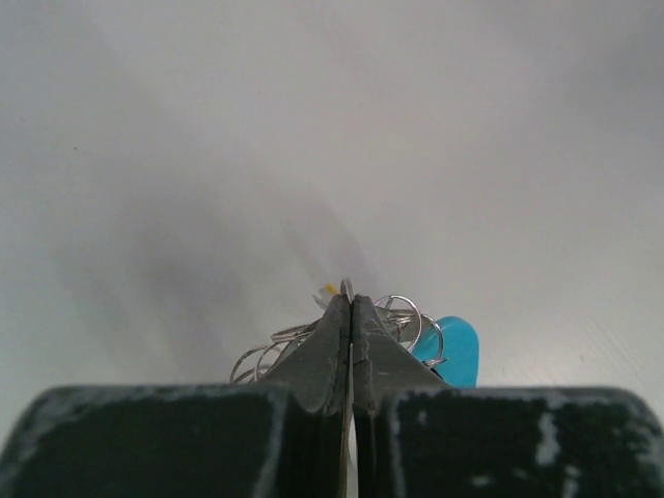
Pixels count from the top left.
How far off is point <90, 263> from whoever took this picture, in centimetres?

around 26.9 centimetres

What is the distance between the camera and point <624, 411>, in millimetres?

around 32 millimetres

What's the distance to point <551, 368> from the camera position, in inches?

around 11.3 inches

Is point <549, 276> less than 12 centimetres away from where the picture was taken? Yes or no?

no

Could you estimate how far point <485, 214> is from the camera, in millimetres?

around 301 millimetres

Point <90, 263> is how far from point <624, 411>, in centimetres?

around 28.8 centimetres

